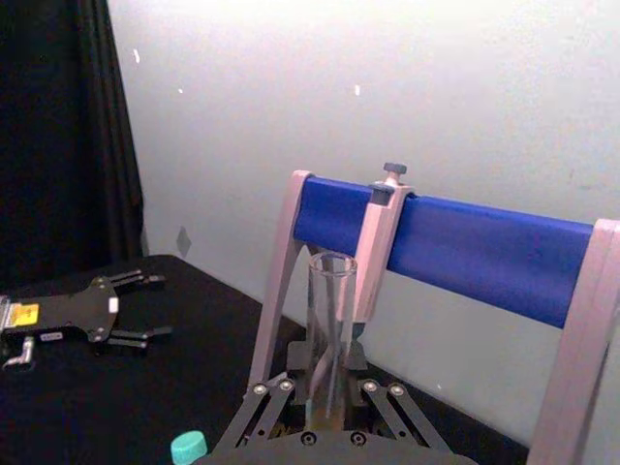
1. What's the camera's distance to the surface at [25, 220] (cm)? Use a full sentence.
Looking through the camera, the surface at [25, 220] is about 85.3 cm away.
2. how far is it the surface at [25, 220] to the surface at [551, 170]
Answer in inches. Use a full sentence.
The Euclidean distance from the surface at [25, 220] to the surface at [551, 170] measures 39.3 in.
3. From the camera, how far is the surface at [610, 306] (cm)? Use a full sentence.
Looking through the camera, the surface at [610, 306] is about 21.9 cm away.
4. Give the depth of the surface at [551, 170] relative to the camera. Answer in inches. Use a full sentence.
The depth of the surface at [551, 170] is 13.2 in.
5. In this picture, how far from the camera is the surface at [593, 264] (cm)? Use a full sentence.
In camera coordinates, the surface at [593, 264] has a depth of 22.5 cm.
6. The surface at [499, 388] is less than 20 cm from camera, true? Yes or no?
no
